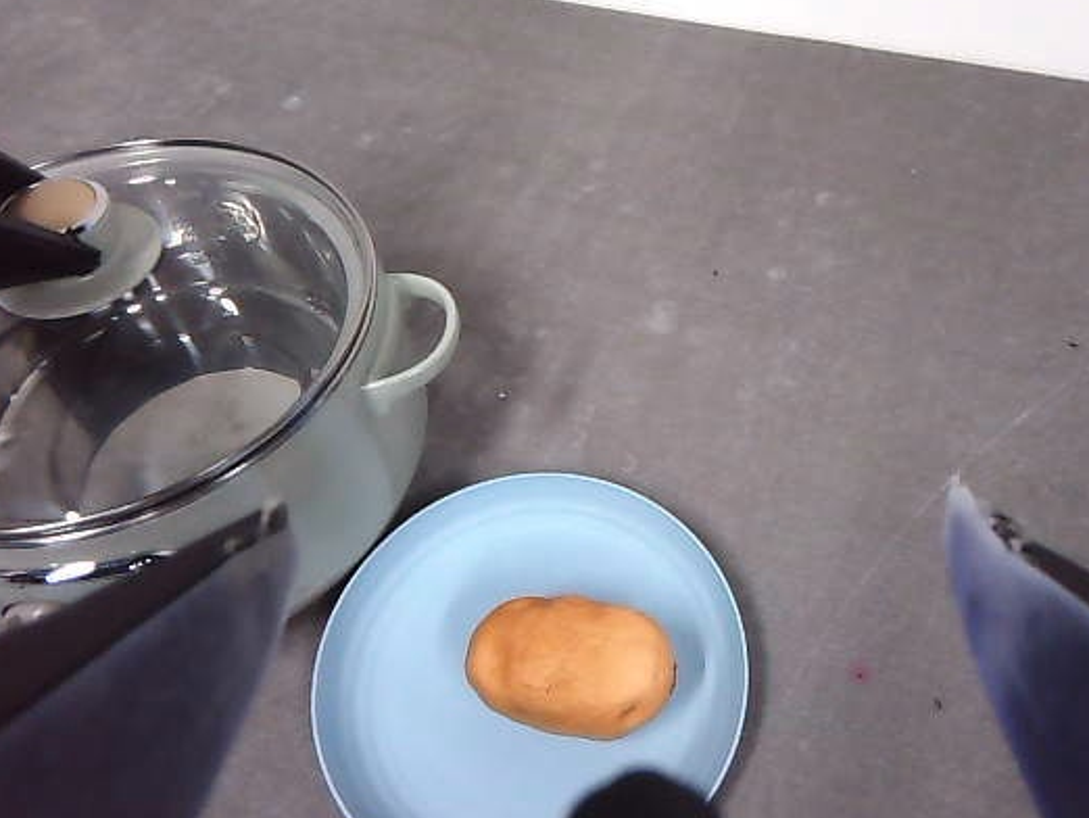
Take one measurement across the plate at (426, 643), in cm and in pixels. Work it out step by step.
Actual size ≈ 20.1 cm
Opposite edges: (316, 662), (747, 662)
Apparent size = 747 - 316 = 431 px
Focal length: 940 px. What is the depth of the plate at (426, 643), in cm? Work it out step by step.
Distance = focal length · actual size / apparent size = 940 · 20.1 / 431 = 43.8 cm
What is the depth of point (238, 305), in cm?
53.8
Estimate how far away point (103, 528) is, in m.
0.358
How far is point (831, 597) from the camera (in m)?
0.480
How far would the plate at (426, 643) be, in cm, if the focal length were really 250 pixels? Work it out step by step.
Distance = focal length · actual size / apparent size = 250 · 20.1 / 431 = 11.7 cm
